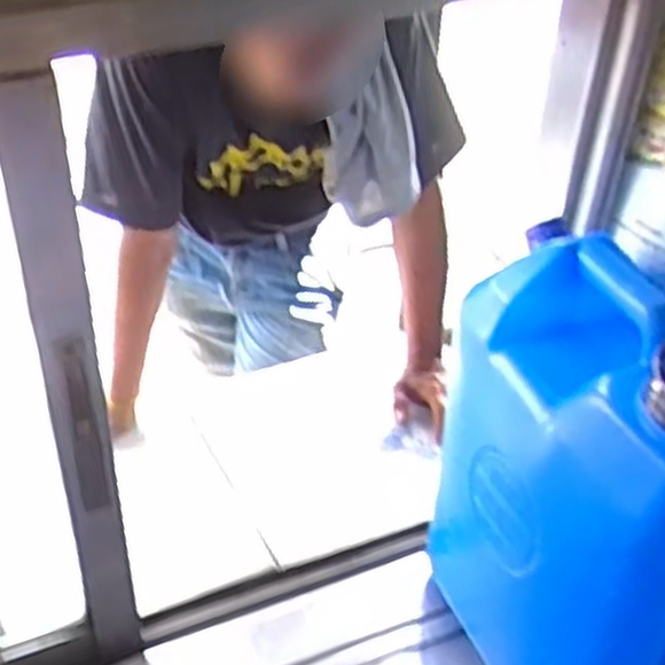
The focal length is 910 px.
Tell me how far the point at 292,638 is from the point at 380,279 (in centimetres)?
68.0

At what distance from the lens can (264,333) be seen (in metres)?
1.60

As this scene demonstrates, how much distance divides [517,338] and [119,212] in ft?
1.73

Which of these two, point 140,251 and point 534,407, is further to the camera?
point 140,251

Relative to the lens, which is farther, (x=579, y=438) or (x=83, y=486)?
(x=83, y=486)

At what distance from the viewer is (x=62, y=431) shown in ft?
2.45

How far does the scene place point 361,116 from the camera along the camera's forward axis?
3.414 feet

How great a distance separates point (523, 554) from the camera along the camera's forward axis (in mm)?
755

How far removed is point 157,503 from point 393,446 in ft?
1.18

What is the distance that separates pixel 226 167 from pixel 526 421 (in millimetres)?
569

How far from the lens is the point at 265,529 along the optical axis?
1100 mm

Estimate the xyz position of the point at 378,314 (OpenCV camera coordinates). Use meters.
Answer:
(0.075, -0.025, 1.529)

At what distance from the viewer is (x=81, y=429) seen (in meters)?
0.75

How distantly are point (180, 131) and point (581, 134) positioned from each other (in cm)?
44.6

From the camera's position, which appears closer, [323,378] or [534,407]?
[534,407]

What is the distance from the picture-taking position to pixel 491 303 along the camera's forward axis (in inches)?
31.55

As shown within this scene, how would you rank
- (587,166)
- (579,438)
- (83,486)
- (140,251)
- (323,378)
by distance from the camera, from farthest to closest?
(323,378) > (140,251) > (587,166) > (83,486) > (579,438)

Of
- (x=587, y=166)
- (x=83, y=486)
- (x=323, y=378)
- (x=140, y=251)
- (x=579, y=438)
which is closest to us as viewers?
(x=579, y=438)

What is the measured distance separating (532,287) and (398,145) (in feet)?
1.18

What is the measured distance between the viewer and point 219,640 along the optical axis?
1.02 meters

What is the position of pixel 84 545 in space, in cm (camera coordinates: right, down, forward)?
(-23.5, 20.2, 83.2)

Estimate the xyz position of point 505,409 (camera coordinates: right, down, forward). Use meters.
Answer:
(0.144, 0.067, 0.768)

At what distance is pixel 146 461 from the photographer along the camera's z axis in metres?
1.18
